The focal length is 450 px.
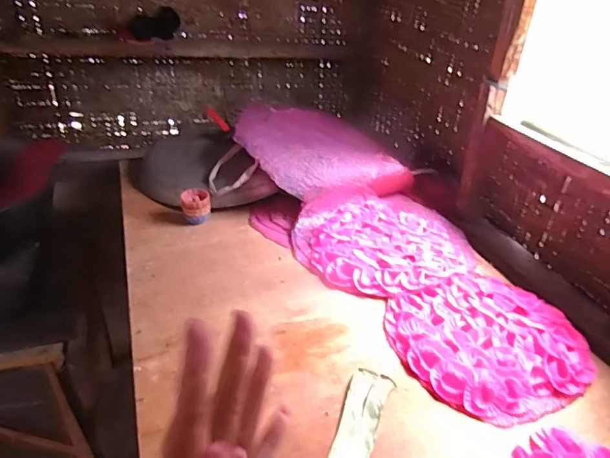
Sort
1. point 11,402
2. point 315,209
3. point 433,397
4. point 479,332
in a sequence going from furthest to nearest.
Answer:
point 11,402, point 315,209, point 479,332, point 433,397

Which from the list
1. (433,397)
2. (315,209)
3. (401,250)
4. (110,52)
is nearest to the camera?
(433,397)

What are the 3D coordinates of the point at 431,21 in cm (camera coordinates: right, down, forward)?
(36.6, -60.0, 130.7)

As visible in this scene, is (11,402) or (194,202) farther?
(11,402)

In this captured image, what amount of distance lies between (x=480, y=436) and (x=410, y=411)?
10.1 cm

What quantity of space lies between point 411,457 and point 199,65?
1371 mm

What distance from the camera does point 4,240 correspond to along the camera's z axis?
1122 mm

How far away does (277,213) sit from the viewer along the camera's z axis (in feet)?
3.58

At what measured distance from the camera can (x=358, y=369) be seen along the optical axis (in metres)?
0.72

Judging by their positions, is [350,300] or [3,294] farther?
[3,294]

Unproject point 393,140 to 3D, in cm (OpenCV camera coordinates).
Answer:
(31.9, -32.2, 163.3)

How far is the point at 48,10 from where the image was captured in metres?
1.36

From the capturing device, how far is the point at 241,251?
97.2 cm

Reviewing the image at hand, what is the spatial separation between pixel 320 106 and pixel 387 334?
1.16 metres

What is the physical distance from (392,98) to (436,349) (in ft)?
3.52

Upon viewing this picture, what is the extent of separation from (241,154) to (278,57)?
679 millimetres

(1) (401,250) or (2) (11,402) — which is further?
(2) (11,402)

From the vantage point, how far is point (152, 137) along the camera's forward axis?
161.7 centimetres

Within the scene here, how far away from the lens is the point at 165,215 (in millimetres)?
1047

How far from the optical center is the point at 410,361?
733 mm

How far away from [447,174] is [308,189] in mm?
516

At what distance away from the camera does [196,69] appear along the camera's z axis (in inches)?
60.82

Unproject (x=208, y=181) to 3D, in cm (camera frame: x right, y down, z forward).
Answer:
(-22.9, -11.3, 107.1)
